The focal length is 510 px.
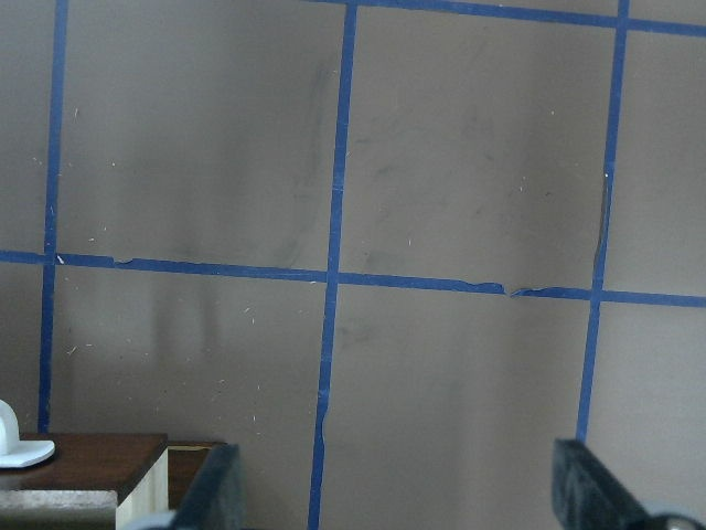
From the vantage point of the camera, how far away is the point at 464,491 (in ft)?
1.543

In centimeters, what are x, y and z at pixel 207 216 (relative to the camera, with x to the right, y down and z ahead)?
(-12.7, -4.3, 44.3)

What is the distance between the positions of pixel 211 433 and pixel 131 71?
0.321 meters

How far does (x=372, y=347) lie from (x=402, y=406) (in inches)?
2.40

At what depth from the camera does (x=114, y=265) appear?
44.3cm

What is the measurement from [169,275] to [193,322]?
4.6 centimetres

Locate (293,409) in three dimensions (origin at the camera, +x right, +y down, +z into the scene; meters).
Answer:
(-0.054, 0.127, 0.459)

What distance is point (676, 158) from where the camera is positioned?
45.5 cm

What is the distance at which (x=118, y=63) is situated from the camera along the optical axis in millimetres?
431

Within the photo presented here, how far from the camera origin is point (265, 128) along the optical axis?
439 mm

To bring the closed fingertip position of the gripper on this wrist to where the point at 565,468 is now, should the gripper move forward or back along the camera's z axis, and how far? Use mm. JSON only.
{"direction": "back", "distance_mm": 24}

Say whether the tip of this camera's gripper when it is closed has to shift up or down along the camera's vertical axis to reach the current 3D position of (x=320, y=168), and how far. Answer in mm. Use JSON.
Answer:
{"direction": "up", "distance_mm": 143}

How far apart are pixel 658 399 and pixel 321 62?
0.429 meters

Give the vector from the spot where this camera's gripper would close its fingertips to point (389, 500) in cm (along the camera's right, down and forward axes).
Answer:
(2.0, 15.6, 30.8)

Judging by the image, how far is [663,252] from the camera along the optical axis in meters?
0.461

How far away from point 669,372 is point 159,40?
1.768ft

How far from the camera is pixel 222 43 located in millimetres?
433

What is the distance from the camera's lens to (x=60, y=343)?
44.6cm

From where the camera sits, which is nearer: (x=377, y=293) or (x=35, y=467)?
(x=35, y=467)

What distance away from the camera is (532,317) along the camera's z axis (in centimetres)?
46.1

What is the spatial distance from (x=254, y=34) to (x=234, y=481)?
1.294 ft

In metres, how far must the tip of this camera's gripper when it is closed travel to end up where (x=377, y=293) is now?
0.295

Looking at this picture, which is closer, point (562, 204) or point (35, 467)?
point (35, 467)

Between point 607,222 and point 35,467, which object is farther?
point 607,222

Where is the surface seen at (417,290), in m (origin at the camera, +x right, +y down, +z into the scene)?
(0.056, 0.021, 0.455)
